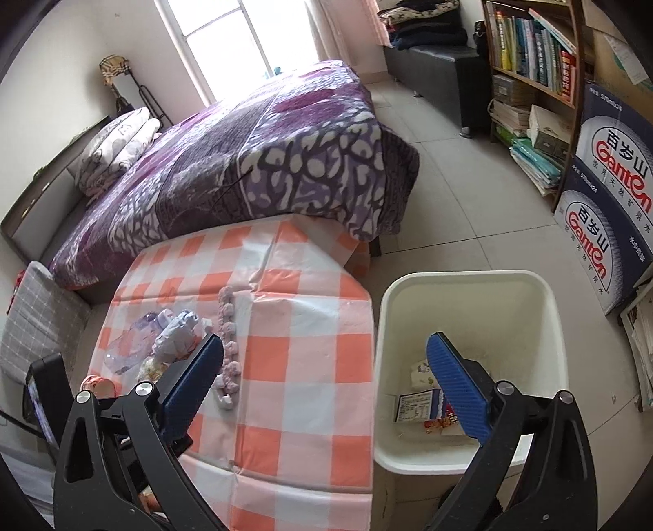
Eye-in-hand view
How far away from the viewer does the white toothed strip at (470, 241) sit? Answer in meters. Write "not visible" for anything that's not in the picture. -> not visible
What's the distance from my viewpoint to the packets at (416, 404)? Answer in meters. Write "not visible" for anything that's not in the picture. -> 0.385 metres
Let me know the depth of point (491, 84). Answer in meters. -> 0.645 metres
